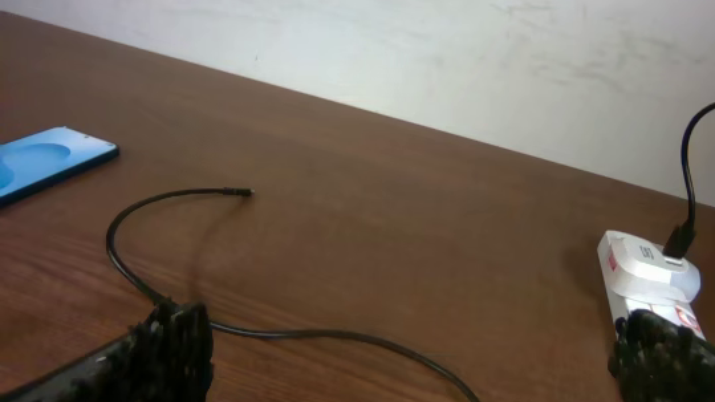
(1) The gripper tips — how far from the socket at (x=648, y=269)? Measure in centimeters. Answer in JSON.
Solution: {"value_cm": 30.8}
